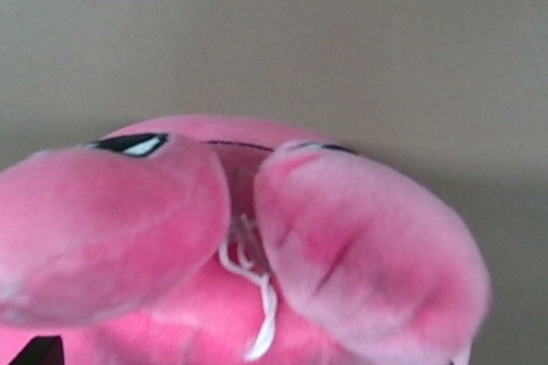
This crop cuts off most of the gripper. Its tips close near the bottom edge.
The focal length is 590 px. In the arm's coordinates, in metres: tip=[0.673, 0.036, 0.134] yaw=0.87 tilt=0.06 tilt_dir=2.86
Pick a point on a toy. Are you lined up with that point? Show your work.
Toy: pixel (246, 286)
Where the gripper would land: (251, 317)
Gap right in the picture ≈ -0.001 m
Gap up in the picture ≈ 0.011 m
Picture right, in the arm's axes = (cos(yaw), sin(yaw)) = (cos(0.87), sin(0.87)) = (0.645, 0.764)
Picture up, in the arm's axes = (-sin(yaw), cos(yaw)) = (-0.764, 0.645)
Move = gap right × picture right + gap up × picture up = -0.001 × (0.645, 0.764) + 0.011 × (-0.764, 0.645) = (-0.009, 0.006) m
Goal = tip + move = (0.673, 0.036) + (-0.009, 0.006) = (0.664, 0.042) m
Distance to move = √((-0.009)² + 0.006²) = 0.011 m
Lined up (within 0.02 m)? 0.011 < 0.02, so yes
